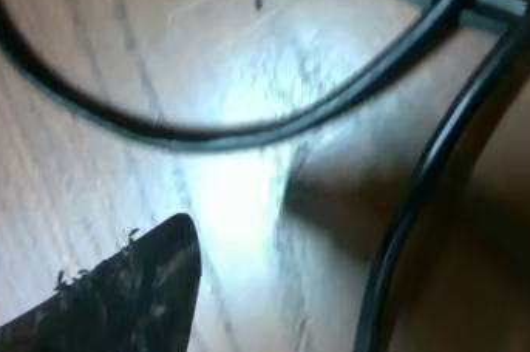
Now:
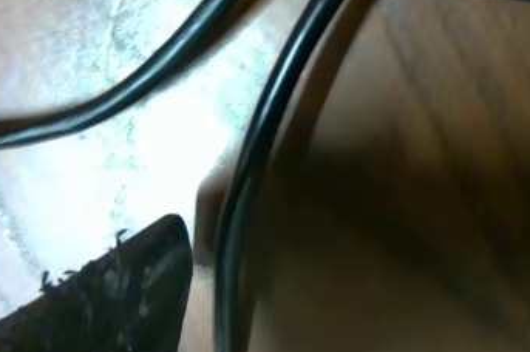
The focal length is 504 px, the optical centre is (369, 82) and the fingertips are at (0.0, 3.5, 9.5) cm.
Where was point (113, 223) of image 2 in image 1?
[275, 232]
